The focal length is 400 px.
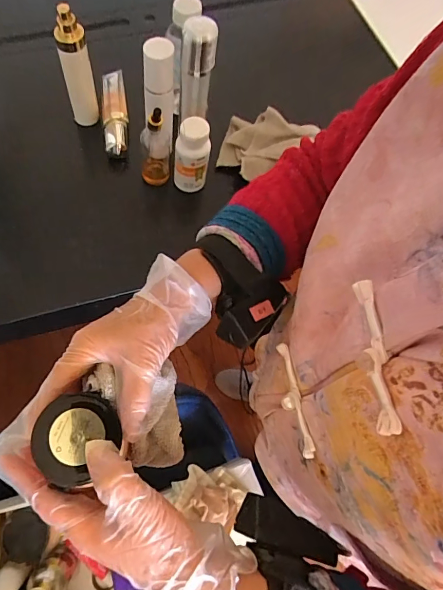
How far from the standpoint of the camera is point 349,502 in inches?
9.83

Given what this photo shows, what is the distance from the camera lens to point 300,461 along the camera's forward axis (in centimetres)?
31.3

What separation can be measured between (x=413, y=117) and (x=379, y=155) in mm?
26

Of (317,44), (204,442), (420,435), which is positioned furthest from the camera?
(317,44)

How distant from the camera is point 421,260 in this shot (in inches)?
8.86

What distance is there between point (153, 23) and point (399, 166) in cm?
80.1

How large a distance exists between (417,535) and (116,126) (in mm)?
630

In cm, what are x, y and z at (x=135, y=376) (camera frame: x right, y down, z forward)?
(-6.3, 5.8, 27.5)

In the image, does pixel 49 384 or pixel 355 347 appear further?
pixel 49 384

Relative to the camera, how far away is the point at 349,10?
1.113 metres

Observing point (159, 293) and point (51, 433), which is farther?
point (159, 293)

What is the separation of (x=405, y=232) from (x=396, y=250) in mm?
11

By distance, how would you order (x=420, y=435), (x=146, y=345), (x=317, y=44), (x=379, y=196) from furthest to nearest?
(x=317, y=44)
(x=146, y=345)
(x=379, y=196)
(x=420, y=435)

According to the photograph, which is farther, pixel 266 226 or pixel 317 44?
pixel 317 44

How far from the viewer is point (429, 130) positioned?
231 millimetres

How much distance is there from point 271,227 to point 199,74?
0.320 m

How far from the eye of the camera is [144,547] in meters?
0.226

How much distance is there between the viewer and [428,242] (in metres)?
0.222

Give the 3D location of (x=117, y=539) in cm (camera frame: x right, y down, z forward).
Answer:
(-6.2, 14.4, 22.4)

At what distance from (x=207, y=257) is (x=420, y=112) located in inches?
6.61

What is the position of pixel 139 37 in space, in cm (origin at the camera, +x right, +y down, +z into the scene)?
(-17.5, -53.2, 80.4)

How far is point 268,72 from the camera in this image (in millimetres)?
1101

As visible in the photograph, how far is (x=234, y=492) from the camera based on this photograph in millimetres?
587
